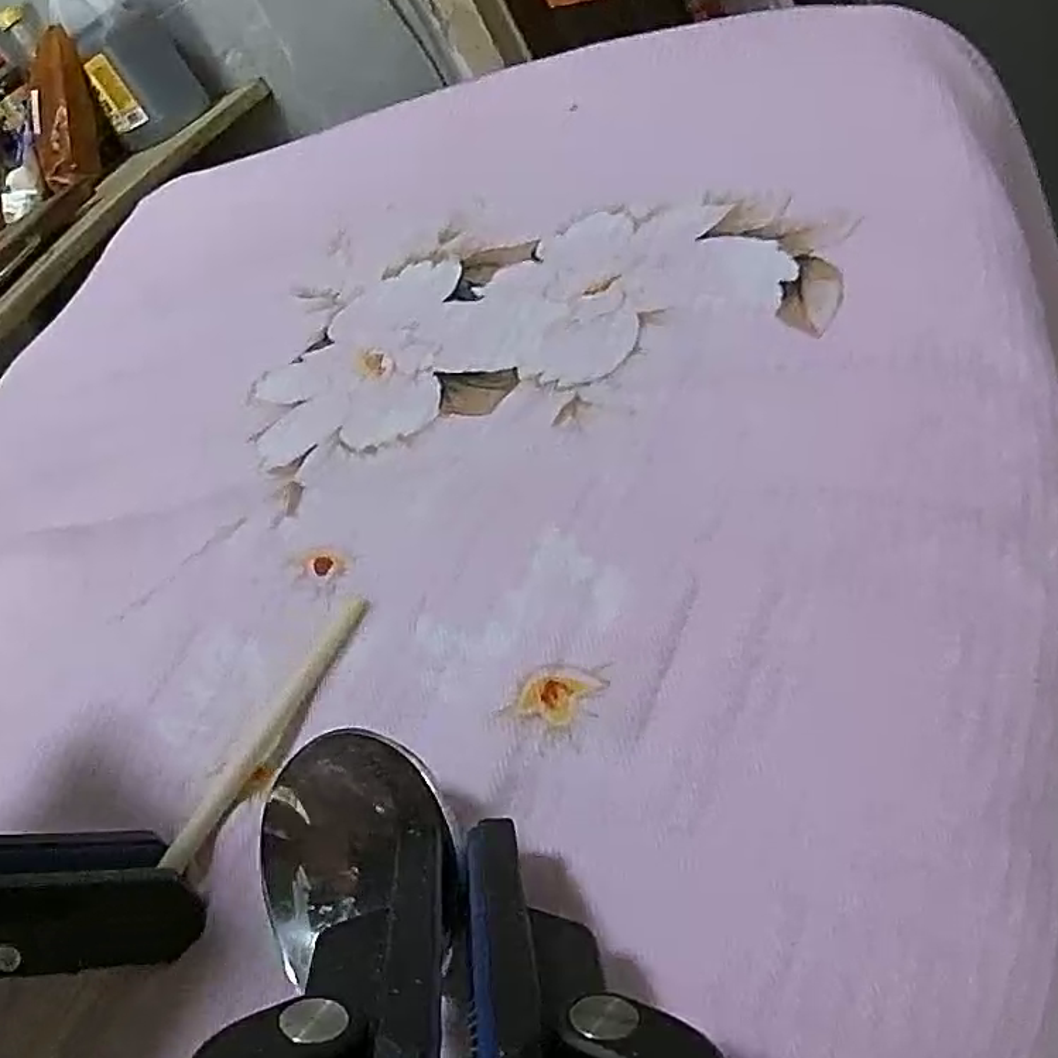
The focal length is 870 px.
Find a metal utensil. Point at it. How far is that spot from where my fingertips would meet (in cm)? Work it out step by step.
Where the fingertips would meet: pixel (441, 865), depth ≈ 12.9 cm
Metal utensil: pixel (339, 810), depth ≈ 12.4 cm
Forward = object depth - fingertip depth = 12.4 - 12.9 = -0.5 cm
Right of the fingertips ≈ -1.5 cm
Down from the fingertips ≈ -1.0 cm
Distance = sqrt(forward^2 + right^2 + down^2) = sqrt((-0.5)^2 + (-1.5)^2 + (-1.0)^2) = 1.9 cm
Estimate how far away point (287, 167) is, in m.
0.42
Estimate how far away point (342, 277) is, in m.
0.31
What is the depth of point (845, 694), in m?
0.12
